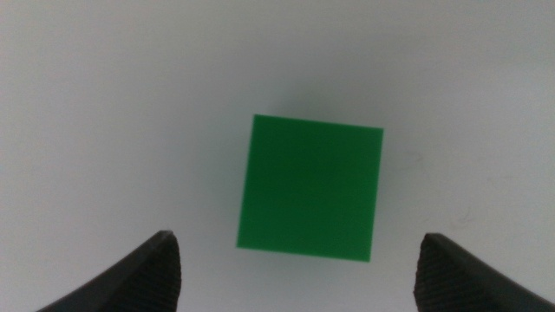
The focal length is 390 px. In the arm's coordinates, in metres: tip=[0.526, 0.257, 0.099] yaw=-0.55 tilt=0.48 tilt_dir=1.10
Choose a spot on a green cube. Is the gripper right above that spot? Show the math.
Green cube: at (307, 212)
Spot straight below the gripper: (298, 250)
Error right in the image ≈ 0.003 m
Error up in the image ≈ 0.014 m
Image right, in the arm's axes = (cos(yaw), sin(yaw)) = (cos(-0.55), sin(-0.55)) = (0.853, -0.523)
Image up, in the arm's axes = (-sin(yaw), cos(yaw)) = (0.523, 0.853)
Move = error right × image right + error up × image up = 0.003 × (0.853, -0.523) + 0.014 × (0.523, 0.853) = (0.010, 0.010) m
Target = tip + move = (0.526, 0.257) + (0.010, 0.010) = (0.536, 0.267) m
Distance to move = √(0.010² + 0.010²) = 0.014 m
Lined up (within 0.02 m)? 0.014 < 0.02, so yes
